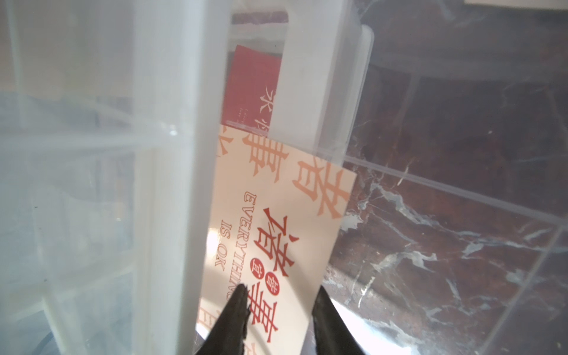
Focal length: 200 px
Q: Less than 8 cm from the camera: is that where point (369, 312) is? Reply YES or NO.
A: NO.
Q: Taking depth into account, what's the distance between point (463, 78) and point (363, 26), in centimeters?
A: 7.2 cm.
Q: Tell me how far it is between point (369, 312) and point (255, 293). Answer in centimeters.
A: 11.0 cm.
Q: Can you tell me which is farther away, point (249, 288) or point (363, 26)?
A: Point (363, 26).
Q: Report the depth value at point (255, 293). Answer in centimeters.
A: 11.6 cm.
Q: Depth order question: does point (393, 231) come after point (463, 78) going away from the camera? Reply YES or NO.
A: YES.
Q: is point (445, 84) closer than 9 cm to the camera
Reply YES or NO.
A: NO.
